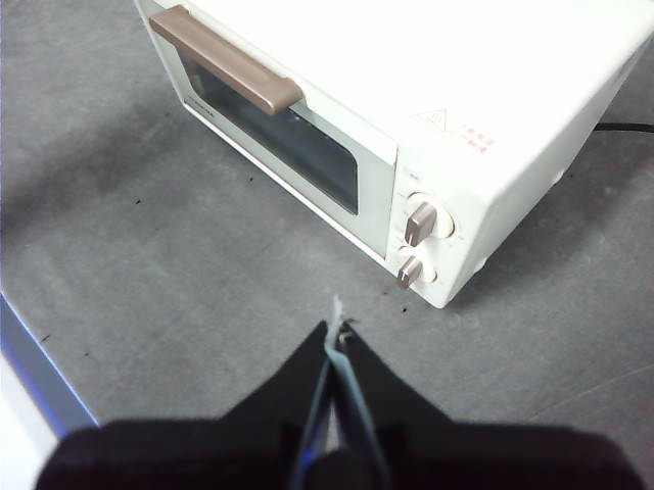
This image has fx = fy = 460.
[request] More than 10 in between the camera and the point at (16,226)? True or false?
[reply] True
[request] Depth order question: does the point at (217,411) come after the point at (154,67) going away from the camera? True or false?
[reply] False
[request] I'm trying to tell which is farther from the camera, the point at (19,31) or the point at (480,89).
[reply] The point at (19,31)
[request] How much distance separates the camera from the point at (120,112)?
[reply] 21.8 in
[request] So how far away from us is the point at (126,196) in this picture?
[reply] 19.5 in
